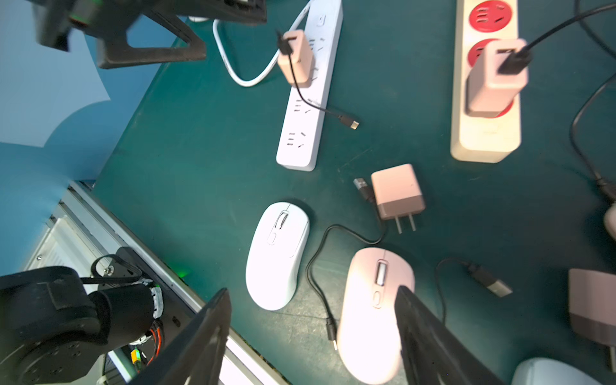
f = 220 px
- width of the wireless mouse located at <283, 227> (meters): 0.057
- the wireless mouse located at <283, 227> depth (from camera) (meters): 0.239
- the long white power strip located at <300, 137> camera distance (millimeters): 265
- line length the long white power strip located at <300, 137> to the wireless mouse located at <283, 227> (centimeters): 10.4
